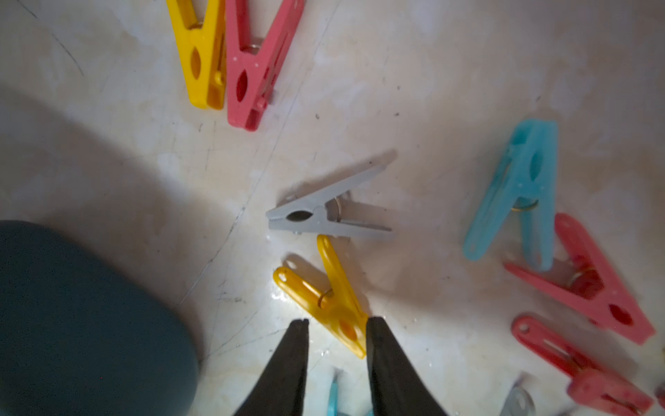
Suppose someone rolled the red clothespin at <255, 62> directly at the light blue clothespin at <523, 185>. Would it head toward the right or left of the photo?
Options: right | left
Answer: right
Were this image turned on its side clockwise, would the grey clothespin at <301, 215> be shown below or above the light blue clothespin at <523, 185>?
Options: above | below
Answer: above
